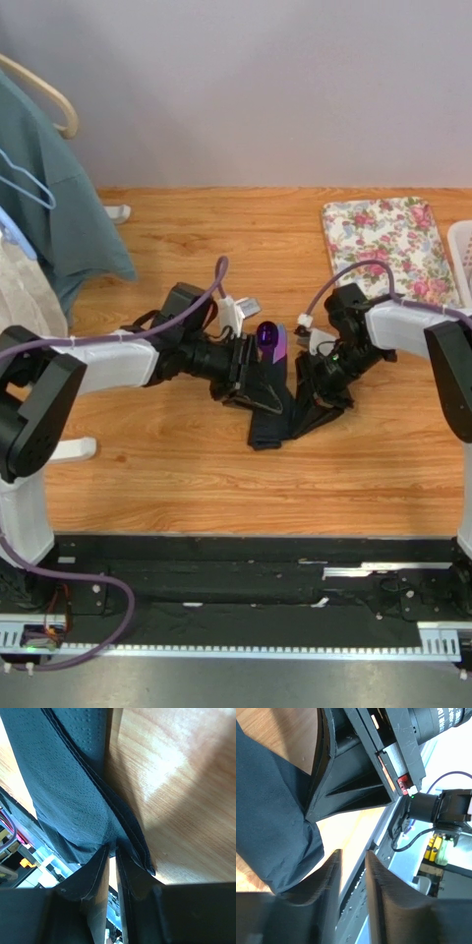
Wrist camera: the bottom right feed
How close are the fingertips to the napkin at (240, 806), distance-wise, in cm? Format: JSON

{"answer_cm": 8.2}

